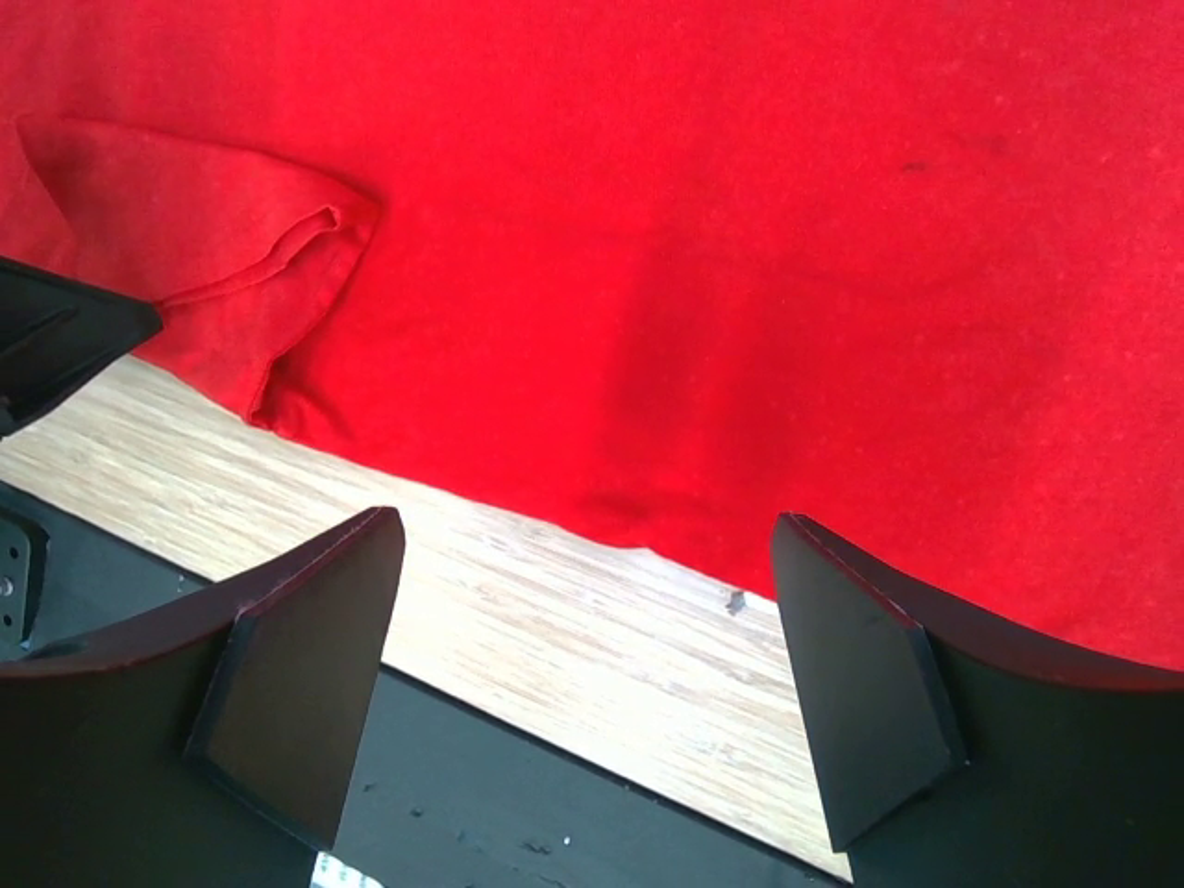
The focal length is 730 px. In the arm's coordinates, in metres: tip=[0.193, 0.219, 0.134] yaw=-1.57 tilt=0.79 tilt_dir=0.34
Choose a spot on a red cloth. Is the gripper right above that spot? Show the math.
Red cloth: pixel (713, 267)
Spot straight below the gripper: (692, 448)
Offset right in the picture ≈ 0.006 m
Offset up in the picture ≈ 0.064 m
Picture right, in the arm's axes = (cos(yaw), sin(yaw)) = (cos(-1.57), sin(-1.57)) = (0.001, -1.000)
Picture up, in the arm's axes = (-sin(yaw), cos(yaw)) = (1.000, 0.001)
Move = offset right × picture right + offset up × picture up = 0.006 × (0.001, -1.000) + 0.064 × (1.000, 0.001) = (0.064, -0.006) m
Goal = tip + move = (0.193, 0.219) + (0.064, -0.006) = (0.257, 0.213) m
Length of the move = √(0.064² + (-0.006)²) = 0.064 m
Lined up (within 0.02 m)? 0.064 ≥ 0.02, so no
